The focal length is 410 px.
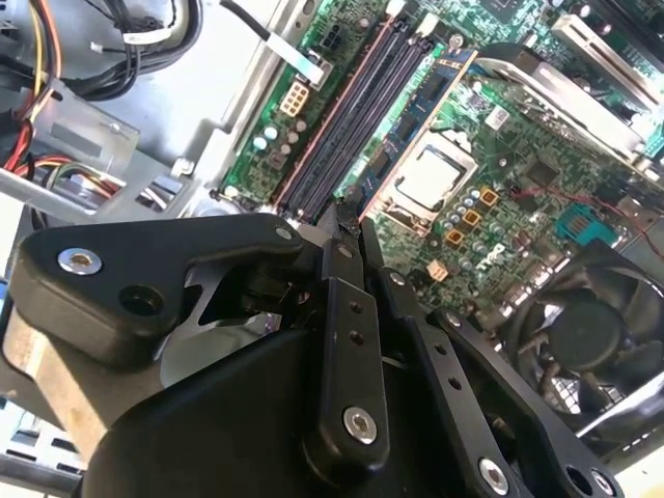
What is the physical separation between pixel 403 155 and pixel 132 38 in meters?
0.16

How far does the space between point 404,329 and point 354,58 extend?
0.20 m

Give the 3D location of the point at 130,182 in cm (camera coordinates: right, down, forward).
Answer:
(-12.2, -4.0, 24.7)

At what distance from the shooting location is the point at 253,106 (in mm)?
270

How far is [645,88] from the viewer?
253mm

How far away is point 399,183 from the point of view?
282 millimetres

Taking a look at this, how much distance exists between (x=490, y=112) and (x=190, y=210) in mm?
218

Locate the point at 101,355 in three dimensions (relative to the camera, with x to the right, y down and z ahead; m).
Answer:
(-0.037, 0.017, 0.065)

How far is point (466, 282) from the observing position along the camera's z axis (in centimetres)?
33.1

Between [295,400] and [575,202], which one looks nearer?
[295,400]

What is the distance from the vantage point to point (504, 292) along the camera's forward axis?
33.6 centimetres

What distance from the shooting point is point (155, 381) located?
0.07 metres

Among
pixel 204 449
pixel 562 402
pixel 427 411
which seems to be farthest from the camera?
pixel 562 402

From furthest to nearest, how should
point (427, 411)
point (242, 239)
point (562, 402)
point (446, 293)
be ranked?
point (446, 293)
point (562, 402)
point (242, 239)
point (427, 411)

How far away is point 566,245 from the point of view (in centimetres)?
29.6

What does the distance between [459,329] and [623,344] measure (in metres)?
0.16

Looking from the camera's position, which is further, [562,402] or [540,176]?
[540,176]

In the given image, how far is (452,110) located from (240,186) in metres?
0.15

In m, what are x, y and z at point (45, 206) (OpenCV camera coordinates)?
(-0.131, -0.019, 0.187)

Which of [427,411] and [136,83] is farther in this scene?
[136,83]

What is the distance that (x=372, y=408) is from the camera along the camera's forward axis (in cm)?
6.8

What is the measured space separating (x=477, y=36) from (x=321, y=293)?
220mm

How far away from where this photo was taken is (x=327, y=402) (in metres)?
0.06
